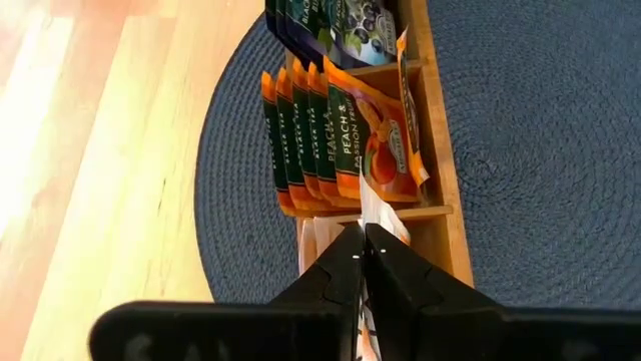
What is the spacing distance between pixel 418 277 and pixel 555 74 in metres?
0.214

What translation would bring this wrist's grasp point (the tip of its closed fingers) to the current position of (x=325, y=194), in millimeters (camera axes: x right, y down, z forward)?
(-9, -15, 31)

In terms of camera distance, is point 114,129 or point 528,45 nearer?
point 528,45

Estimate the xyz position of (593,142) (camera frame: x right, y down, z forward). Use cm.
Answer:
(16.7, -2.5, 19.9)

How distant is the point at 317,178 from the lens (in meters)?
0.142

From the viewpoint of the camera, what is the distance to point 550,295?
18.4cm

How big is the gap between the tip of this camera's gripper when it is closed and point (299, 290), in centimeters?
4.9

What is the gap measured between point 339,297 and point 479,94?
20.1 centimetres

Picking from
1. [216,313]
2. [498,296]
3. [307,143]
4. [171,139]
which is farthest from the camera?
[171,139]

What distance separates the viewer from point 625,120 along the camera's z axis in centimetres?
19.9

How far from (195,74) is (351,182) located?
0.564 feet

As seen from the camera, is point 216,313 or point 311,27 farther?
point 311,27

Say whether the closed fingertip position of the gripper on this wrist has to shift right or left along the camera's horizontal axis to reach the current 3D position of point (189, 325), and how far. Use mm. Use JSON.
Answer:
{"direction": "left", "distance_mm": 25}

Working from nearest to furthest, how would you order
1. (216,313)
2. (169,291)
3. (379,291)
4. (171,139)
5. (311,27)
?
1. (216,313)
2. (379,291)
3. (311,27)
4. (169,291)
5. (171,139)

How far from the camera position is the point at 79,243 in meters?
0.229

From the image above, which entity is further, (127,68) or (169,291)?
(127,68)

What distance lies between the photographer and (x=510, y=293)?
0.614 feet

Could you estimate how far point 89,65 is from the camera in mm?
261

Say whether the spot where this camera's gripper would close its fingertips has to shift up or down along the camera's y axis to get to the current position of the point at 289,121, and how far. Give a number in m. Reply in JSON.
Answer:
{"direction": "up", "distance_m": 0.047}

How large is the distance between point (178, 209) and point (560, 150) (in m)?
0.253

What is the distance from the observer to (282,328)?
0.035 m

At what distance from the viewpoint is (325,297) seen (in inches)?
2.37

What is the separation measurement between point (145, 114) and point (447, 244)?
0.751 ft

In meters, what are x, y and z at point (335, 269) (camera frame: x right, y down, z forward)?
(0.003, 0.019, 0.072)

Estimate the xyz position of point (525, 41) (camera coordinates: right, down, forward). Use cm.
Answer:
(13.7, -9.6, 21.8)

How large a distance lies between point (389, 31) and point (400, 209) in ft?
0.359

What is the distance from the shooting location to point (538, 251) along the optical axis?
0.623ft
